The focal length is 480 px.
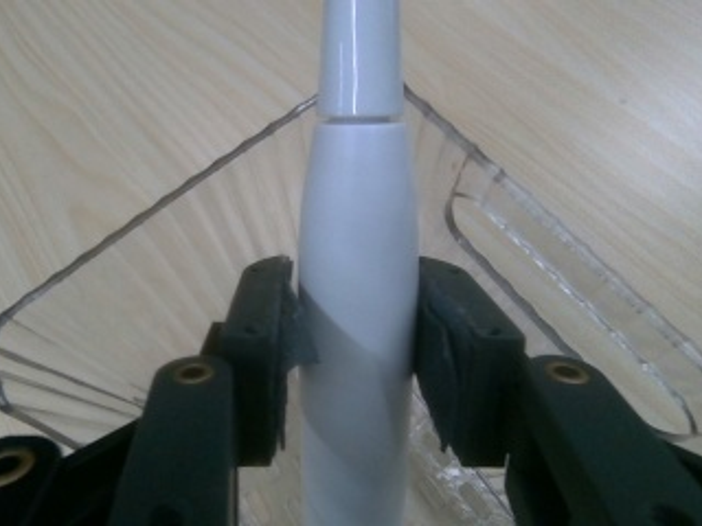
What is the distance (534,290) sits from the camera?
0.197 m

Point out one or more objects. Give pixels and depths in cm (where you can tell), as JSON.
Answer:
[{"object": "white electric toothbrush", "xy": [354, 253], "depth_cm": 8.4}, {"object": "clear plastic box", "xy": [115, 272]}]

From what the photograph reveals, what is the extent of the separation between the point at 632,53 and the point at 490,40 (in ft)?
0.224

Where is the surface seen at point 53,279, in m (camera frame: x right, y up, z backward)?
(-0.130, -0.007, -0.197)

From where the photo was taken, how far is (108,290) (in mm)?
196

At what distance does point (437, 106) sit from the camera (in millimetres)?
236

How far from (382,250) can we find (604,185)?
0.172 m

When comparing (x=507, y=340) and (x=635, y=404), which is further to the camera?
(x=635, y=404)

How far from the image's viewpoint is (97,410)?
0.176 meters

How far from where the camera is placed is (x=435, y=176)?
219 millimetres

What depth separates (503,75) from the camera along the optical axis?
24.3 cm

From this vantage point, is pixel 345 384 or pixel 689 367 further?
pixel 689 367

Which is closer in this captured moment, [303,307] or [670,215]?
[303,307]

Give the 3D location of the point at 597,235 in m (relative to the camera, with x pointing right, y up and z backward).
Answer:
(0.102, 0.011, -0.208)

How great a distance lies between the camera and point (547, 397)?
0.215 ft

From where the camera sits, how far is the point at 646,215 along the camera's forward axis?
0.693 feet

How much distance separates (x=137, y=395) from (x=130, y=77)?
16.9cm

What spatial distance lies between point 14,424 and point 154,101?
6.42 inches
